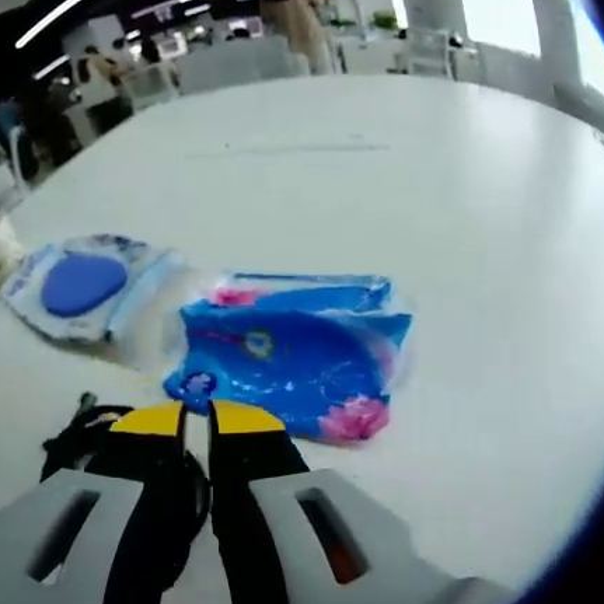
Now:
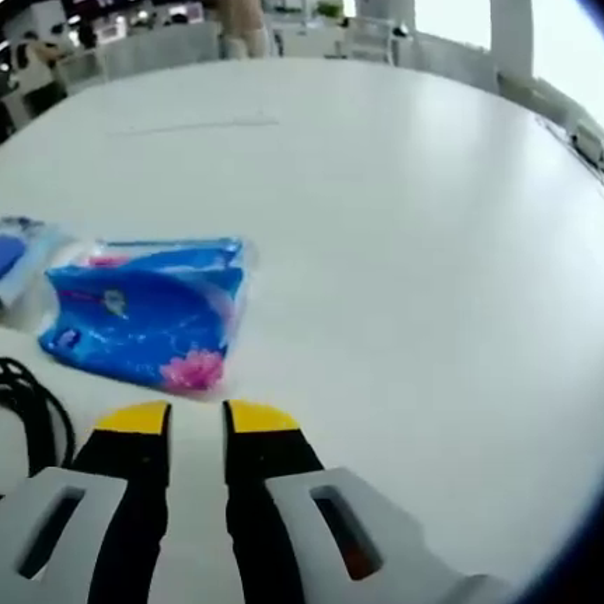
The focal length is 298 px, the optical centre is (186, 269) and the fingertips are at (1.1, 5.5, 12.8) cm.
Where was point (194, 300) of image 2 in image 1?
[350, 345]
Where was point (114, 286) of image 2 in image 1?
[259, 328]
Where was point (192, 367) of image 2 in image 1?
[352, 418]
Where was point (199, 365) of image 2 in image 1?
[360, 415]
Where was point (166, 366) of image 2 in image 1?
[324, 417]
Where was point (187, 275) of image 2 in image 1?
[345, 319]
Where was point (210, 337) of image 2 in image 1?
[368, 384]
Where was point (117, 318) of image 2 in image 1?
[261, 362]
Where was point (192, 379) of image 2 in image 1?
[353, 430]
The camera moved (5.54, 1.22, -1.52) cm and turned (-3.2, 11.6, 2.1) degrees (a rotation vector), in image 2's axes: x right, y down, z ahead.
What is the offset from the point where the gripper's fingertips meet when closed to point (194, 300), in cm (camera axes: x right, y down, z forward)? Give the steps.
Match in image 1: (350, 345)
Lens distortion: too large to triangulate
Depth ≈ 17.0 cm
Right of the camera = (x - centre x) · depth / focal length = (194 - 186) · 17.0 / 298 = 0.5 cm
Down from the camera = (y - centre y) · depth / focal length = (300 - 269) · 17.0 / 298 = 1.8 cm
Offset = (right, down, depth) - fingertips = (0.5, 1.8, 17.0) - (1.1, 5.5, 12.8) = (-0.6, -3.7, 4.2) cm
Is that point where the fingertips would close? no
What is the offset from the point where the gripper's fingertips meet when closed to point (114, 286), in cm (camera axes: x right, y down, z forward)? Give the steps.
Match in image 1: (259, 328)
Lens distortion: small
Without the rotation = (259, 328) rotated by (3.2, -11.6, -2.1) degrees = (199, 308)
Shift in x = 199 - 114 = 85 px
Pixels from centre = 199 - 186 = 13 px
Depth = (focal length · move right - pixels from centre · move ahead) / shift = (298 · 5.54 - 13 · (-1.52)) / 85 = (1650.92 - (-19.76)) / 85 = 1670.68 / 85 = 19.7 cm
Right of the camera ≈ -4.9 cm
Down from the camera ≈ 1.2 cm
Offset = (right, down, depth) - fingertips = (-4.9, 1.2, 19.7) - (1.1, 5.5, 12.8) = (-6.0, -4.3, 6.9) cm
Is that point where the fingertips would close? no
